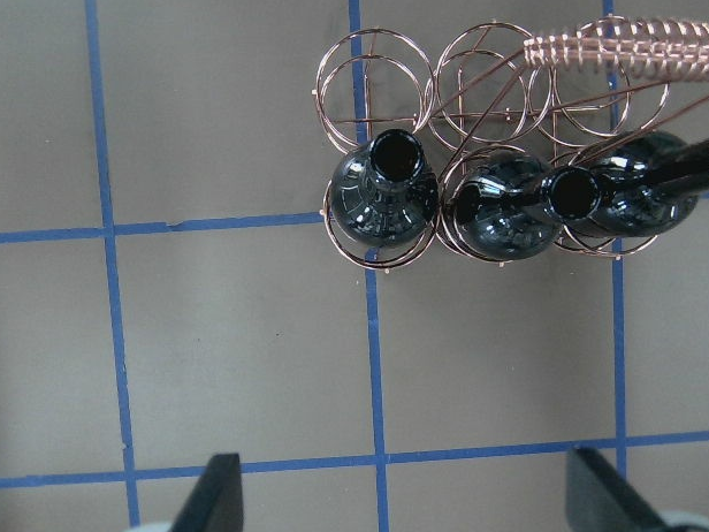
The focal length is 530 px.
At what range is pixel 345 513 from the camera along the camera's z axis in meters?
0.529

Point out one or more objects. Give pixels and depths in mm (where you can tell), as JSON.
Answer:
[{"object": "wrapped handle", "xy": [634, 42], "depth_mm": 177}, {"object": "bottles", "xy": [380, 197]}]

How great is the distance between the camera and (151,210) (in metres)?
0.504

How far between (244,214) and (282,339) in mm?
124

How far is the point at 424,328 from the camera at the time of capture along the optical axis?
514 millimetres

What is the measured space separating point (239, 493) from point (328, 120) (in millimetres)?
391

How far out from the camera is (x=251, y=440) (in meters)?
0.523

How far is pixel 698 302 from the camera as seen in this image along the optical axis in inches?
20.15

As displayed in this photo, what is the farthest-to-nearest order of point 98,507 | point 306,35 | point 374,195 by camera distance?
point 98,507 > point 306,35 > point 374,195

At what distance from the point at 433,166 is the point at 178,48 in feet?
0.852

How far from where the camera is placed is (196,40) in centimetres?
49.1

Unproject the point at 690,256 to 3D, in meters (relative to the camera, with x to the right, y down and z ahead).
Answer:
(0.326, -0.009, 0.508)

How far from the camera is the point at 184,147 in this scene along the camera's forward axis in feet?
1.639

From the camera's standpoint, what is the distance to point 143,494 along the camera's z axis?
20.75 inches

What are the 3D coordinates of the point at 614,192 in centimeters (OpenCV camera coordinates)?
(16.8, -4.7, 34.1)

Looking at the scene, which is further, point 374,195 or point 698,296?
point 698,296

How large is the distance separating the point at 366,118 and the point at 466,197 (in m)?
0.183
